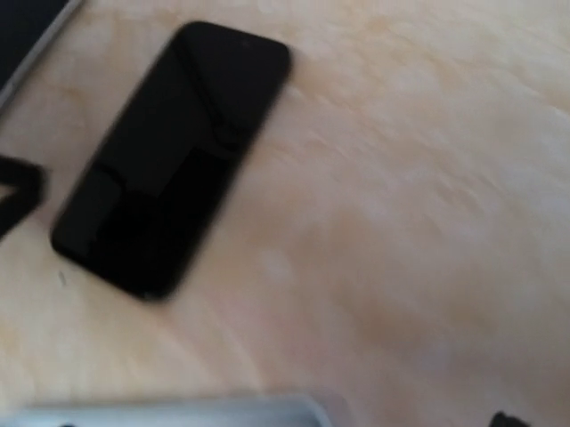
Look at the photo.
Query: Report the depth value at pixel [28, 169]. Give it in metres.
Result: 0.157 m.
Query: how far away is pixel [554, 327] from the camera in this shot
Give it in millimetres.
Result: 180 mm.
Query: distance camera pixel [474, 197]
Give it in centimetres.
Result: 20.5 cm.
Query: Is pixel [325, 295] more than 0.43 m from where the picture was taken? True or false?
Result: False.
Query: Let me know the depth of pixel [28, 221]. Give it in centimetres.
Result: 21.7 cm.
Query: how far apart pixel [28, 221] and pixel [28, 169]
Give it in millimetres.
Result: 73 mm.
